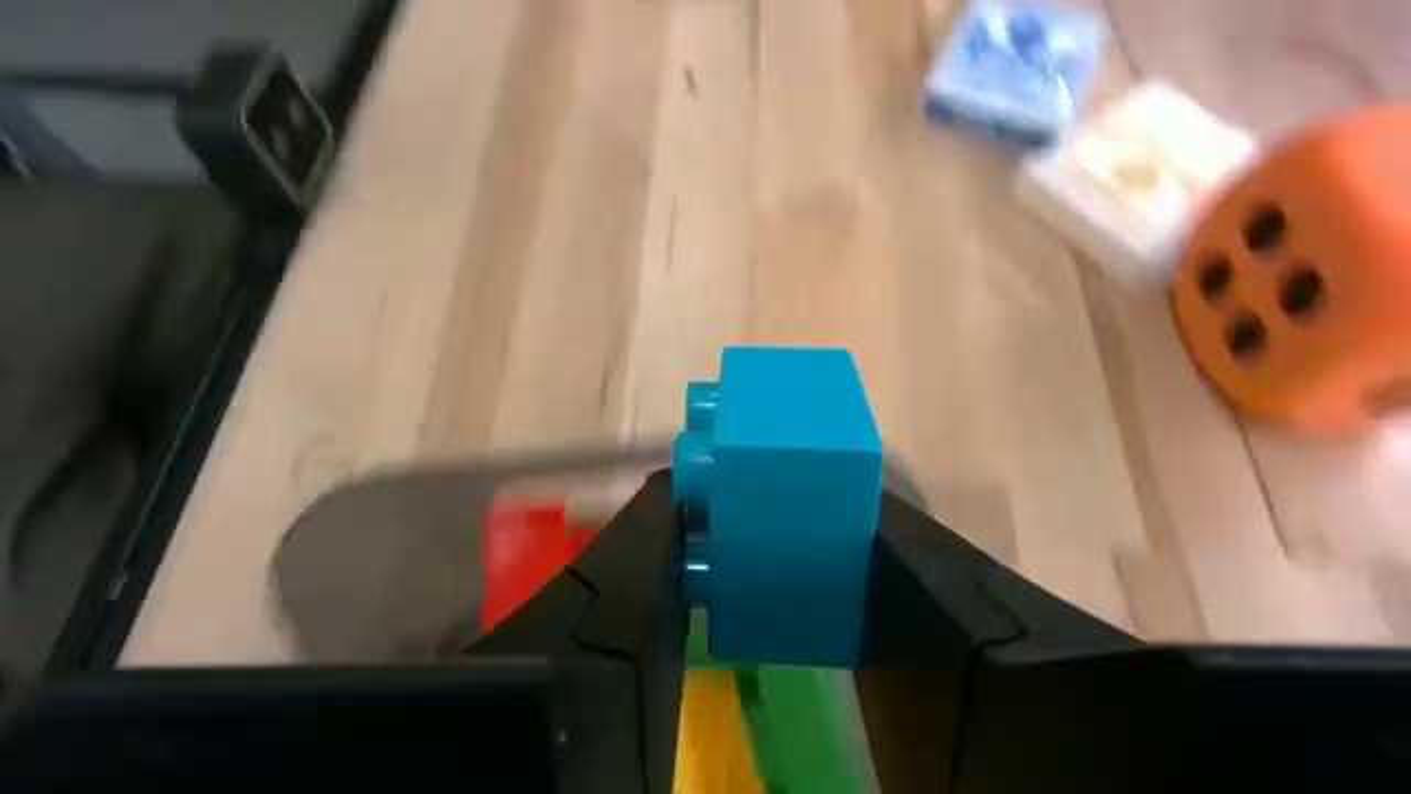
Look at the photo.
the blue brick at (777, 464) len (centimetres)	4
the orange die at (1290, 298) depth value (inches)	9
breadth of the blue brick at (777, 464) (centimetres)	2
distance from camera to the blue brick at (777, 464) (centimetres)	8
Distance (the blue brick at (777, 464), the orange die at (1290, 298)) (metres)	0.23
